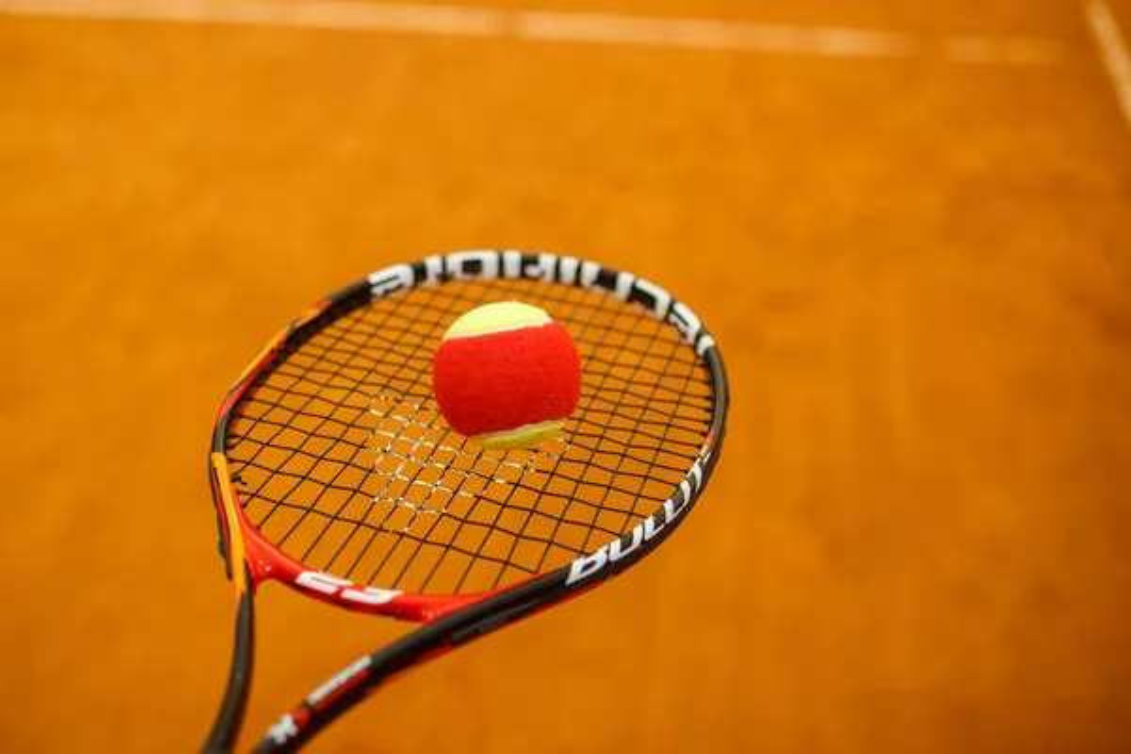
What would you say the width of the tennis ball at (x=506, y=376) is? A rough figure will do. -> About 0.07m
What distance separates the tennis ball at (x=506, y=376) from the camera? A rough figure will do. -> About 0.65m
